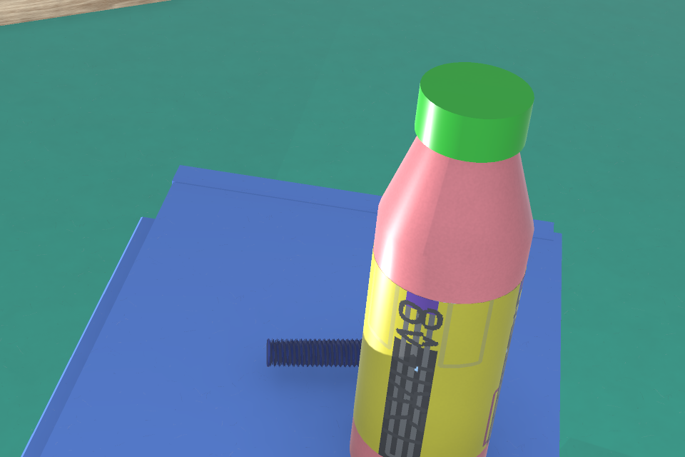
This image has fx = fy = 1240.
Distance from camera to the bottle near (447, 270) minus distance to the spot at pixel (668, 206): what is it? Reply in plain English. Depth difference is -2.58 metres.
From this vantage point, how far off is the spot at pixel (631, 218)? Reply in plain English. It's about 2.86 metres away.
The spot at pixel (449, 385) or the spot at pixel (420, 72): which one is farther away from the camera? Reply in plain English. The spot at pixel (420, 72) is more distant.
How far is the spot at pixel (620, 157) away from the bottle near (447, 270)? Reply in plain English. approx 2.83 metres
